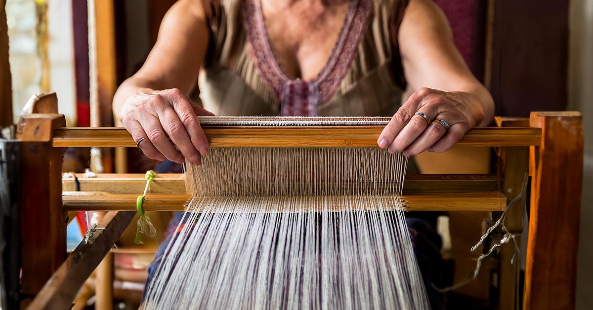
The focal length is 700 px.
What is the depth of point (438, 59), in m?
1.298
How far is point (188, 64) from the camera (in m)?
1.368
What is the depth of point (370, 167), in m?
1.001
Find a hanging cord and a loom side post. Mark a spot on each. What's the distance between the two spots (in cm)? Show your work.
Hanging cord: at (495, 245), depth ≈ 100.6 cm
Loom side post: at (41, 196), depth ≈ 95.4 cm
Difference in the image plane ≈ 63.3 cm
Depth difference = 100.6 − 95.4 = 5.2 cm
Total distance = √(difference in the image plane² + depth difference²) = √(63.3² + 5.2²) = 63.5 cm
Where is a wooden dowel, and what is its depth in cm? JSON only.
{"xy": [295, 136], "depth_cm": 92.7}
